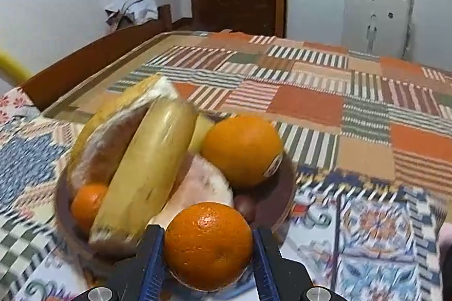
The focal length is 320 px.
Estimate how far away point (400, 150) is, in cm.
59.6
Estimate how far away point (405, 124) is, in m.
0.674
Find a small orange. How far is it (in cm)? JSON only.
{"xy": [207, 245], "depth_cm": 10.7}
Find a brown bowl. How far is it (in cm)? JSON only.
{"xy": [272, 197], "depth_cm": 23.3}
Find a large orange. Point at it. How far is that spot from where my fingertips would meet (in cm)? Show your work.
Where the fingertips would meet: pixel (207, 246), depth ≈ 12.9 cm
Large orange: pixel (244, 146), depth ≈ 22.9 cm
Forward = object depth − fingertip depth = 22.9 − 12.9 = 10.0 cm
Right of the fingertips ≈ 2.8 cm
Down from the fingertips ≈ -4.6 cm
Straight-line distance = √(forward² + right² + down²) = √(10.0² + 2.8² + (-4.6)²) = 11.4 cm
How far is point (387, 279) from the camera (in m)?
0.182
